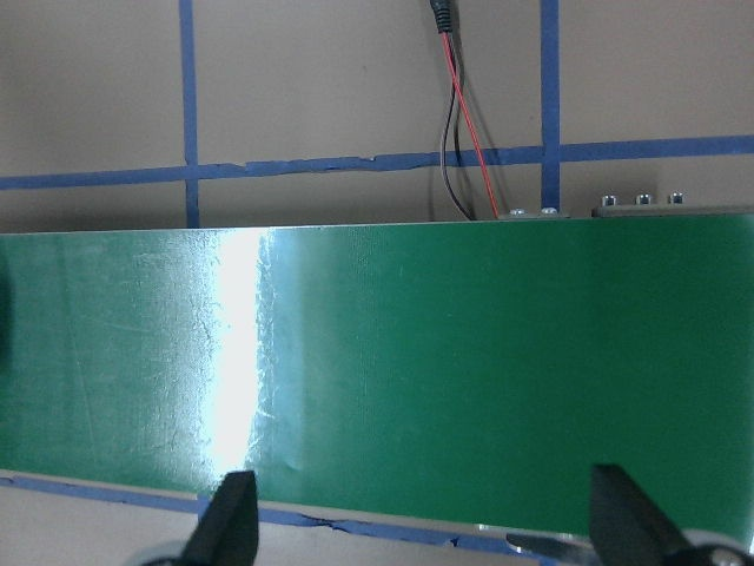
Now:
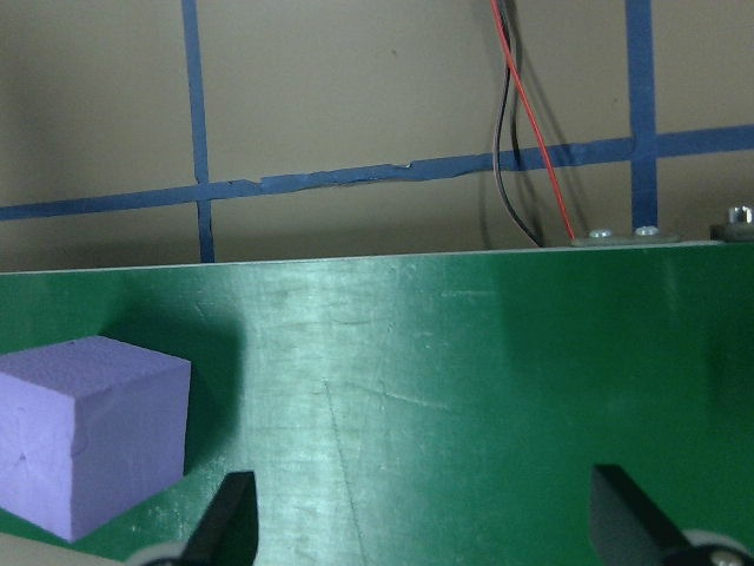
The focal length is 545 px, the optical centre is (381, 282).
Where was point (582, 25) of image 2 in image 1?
[509, 58]
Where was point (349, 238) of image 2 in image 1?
[320, 216]
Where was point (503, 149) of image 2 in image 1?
[448, 149]
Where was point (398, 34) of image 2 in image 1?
[367, 52]
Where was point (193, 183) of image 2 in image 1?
[183, 164]
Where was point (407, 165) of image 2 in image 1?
[371, 158]
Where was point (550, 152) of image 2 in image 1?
[483, 154]
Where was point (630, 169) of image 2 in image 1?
[541, 169]
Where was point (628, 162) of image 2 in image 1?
[539, 164]
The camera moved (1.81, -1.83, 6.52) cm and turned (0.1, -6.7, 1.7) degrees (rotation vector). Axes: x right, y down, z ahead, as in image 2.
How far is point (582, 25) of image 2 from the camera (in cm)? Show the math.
Same point in image 1: (509, 58)
Lens distortion: small
Without the rotation = (509, 58) rotated by (-0.1, 6.7, -1.7) degrees = (571, 47)
Shift in y = 47 - 25 = 22 px
Pixels from centre = 47 - 282 = -235 px
Depth = (focal length · move down - pixels from centre · move ahead) / shift = (545 · (-1.83) - (-235) · 6.52) / 22 = (-997.35 - (-1532.2)) / 22 = 534.85 / 22 = 24.3 cm
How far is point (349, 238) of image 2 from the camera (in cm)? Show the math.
Same point in image 1: (320, 216)
Lens distortion: small
Without the rotation = (320, 216) rotated by (-0.1, 6.7, -1.7) degrees = (382, 218)
Shift in x = 382 - 349 = 33 px
Pixels from centre = 382 - 381 = 1 px
Depth = (focal length · move right - pixels from centre · move ahead) / shift = (545 · 1.81 - 1 · 6.52) / 33 = (986.45 - 6.52) / 33 = 979.93 / 33 = 29.7 cm
